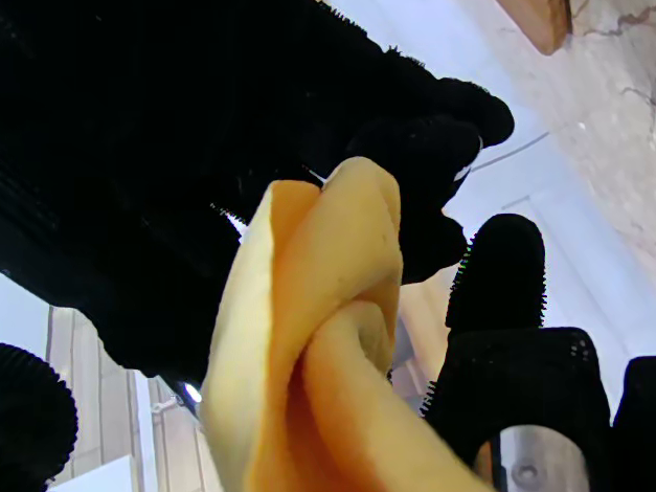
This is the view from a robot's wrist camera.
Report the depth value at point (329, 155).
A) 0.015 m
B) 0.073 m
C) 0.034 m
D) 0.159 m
D
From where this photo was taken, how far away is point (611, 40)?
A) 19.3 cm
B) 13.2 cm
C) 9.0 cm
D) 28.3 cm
D
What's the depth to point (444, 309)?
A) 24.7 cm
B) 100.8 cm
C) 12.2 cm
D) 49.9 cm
D
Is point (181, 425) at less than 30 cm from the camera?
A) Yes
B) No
B
